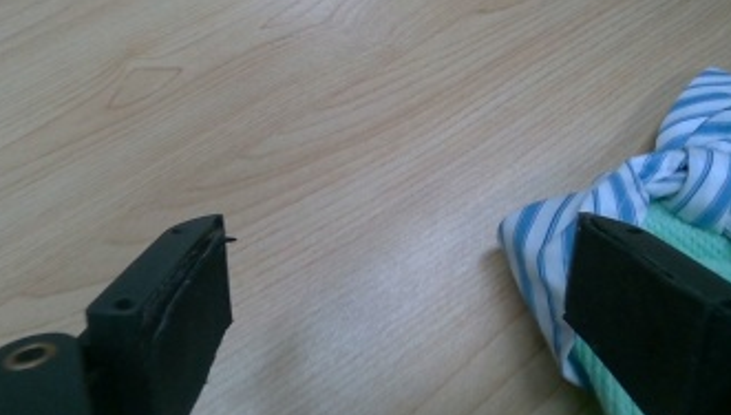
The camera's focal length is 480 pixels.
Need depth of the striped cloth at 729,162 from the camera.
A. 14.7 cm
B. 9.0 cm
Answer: A
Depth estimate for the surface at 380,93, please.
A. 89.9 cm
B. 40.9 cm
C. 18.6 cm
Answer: C
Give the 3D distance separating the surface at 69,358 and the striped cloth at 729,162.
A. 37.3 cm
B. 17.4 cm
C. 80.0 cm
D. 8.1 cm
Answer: B
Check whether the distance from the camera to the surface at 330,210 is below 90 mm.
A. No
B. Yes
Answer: A
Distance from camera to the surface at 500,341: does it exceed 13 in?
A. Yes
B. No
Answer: B
